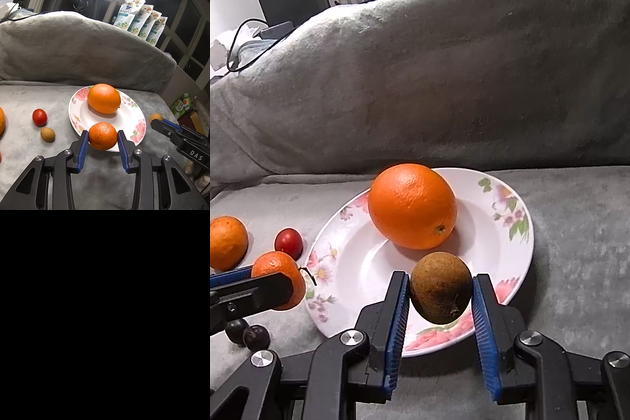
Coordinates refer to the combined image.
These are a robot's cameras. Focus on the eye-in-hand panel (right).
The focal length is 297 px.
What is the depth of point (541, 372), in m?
0.065
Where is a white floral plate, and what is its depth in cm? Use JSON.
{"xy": [349, 269], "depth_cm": 23.7}
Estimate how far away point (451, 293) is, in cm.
11.2
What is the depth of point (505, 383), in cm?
6.7
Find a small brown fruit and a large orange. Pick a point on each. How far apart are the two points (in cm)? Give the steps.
Small brown fruit: pixel (441, 294), depth ≈ 11.2 cm
Large orange: pixel (412, 206), depth ≈ 20.8 cm
Difference across the image ≈ 3.9 cm
Depth difference = 20.8 - 11.2 = 9.6 cm
Distance = √(difference across the image² + depth difference²) = √(3.9² + 9.6²) = 10.4 cm
